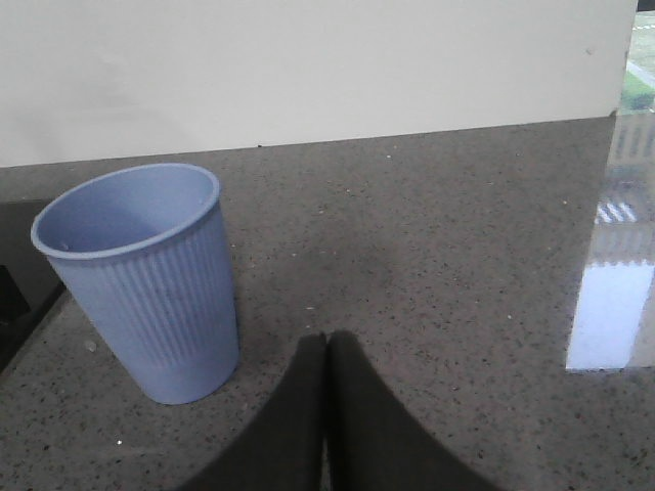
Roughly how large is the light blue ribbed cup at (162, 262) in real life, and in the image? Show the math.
Actual size ≈ 12.0 cm
Opposite edges: (100, 177), (236, 362)
Size in pixels = sqrt((236 - 100)^2 + (362 - 177)^2) = 230 px
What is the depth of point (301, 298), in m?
0.324
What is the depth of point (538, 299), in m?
0.299
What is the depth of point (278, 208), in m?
0.426
